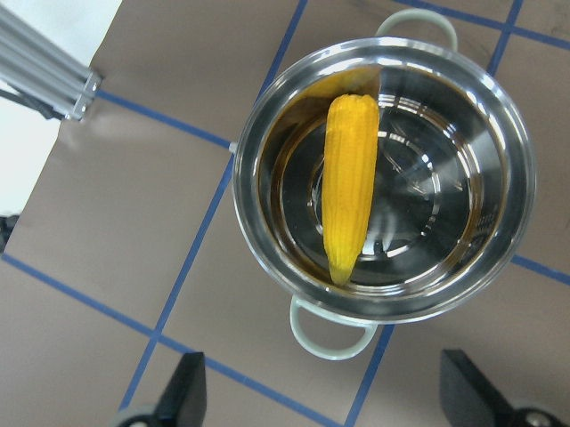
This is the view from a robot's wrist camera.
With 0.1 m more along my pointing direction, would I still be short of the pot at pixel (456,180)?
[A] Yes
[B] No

A

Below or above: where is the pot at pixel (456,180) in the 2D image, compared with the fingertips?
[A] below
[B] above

B

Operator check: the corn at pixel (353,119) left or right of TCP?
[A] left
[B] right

B

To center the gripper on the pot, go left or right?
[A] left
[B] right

B

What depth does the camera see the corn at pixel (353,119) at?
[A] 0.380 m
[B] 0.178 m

A

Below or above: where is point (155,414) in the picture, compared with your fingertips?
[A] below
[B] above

A

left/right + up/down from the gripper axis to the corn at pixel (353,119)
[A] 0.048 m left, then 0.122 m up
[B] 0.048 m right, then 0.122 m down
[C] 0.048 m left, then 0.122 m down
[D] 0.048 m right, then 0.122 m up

D

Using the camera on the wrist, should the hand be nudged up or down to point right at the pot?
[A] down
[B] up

B

